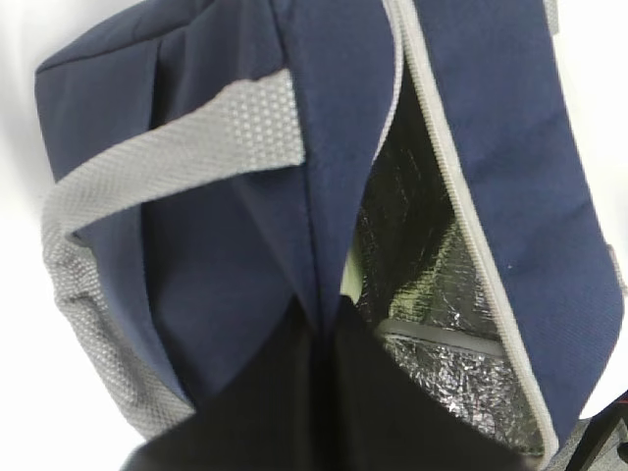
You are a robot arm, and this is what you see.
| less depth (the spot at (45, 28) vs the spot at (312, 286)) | the spot at (312, 286) |
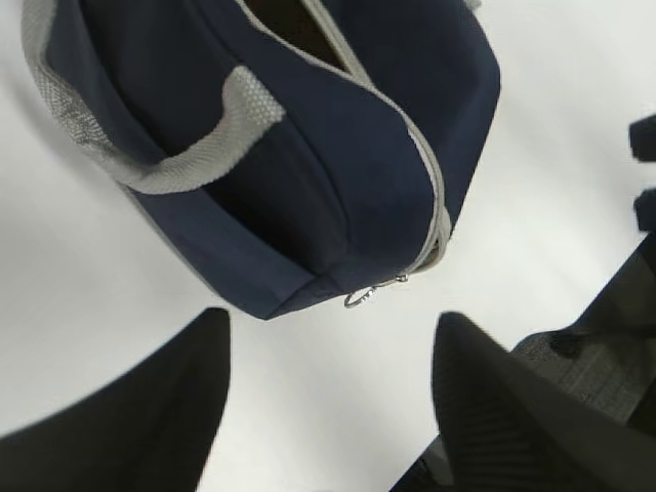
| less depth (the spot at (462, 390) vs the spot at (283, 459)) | the spot at (462, 390) |
